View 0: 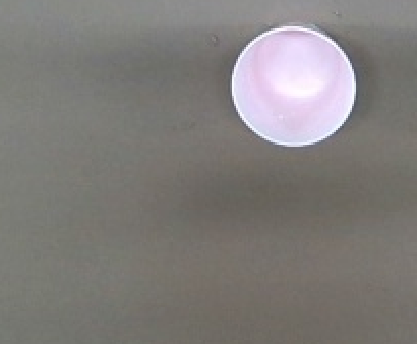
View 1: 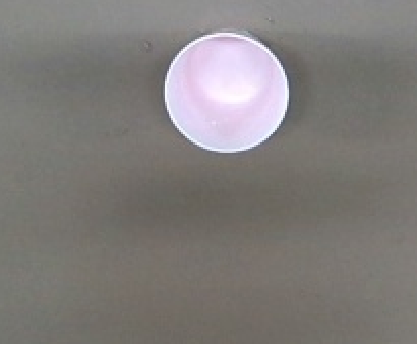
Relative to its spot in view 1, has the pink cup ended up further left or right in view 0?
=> right
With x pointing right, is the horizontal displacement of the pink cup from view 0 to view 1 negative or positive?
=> negative
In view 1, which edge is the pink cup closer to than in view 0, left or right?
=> left
